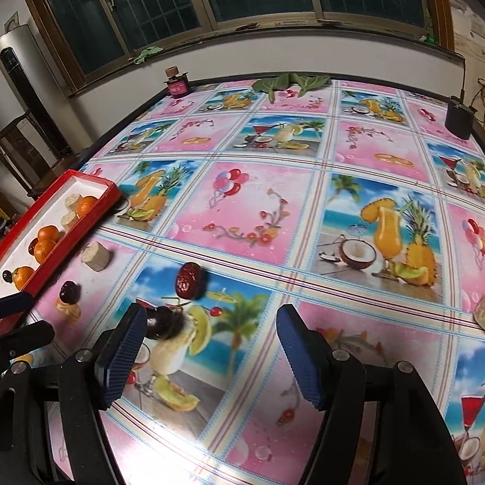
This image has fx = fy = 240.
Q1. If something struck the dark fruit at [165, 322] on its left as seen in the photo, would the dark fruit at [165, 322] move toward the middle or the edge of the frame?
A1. The middle

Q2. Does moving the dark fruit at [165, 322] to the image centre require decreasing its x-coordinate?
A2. No

